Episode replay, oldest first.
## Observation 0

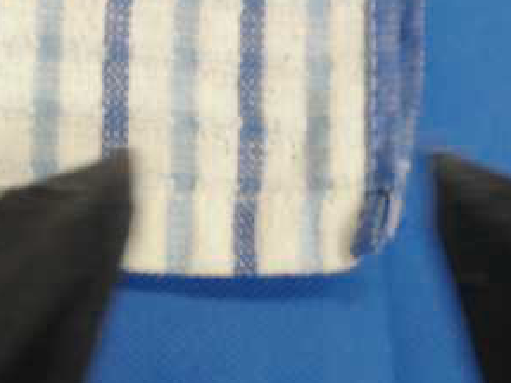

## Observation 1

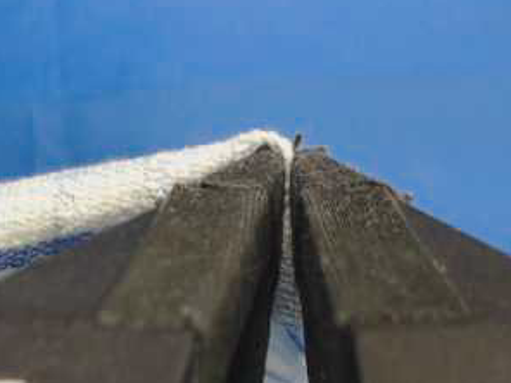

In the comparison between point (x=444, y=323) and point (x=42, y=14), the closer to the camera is point (x=444, y=323).
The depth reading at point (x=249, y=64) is 12 inches.
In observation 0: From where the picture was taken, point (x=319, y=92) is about 8 inches away.
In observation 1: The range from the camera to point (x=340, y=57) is 12 inches.
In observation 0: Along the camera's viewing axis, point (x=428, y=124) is 9 inches out.
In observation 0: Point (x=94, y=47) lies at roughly 8 inches from the camera.
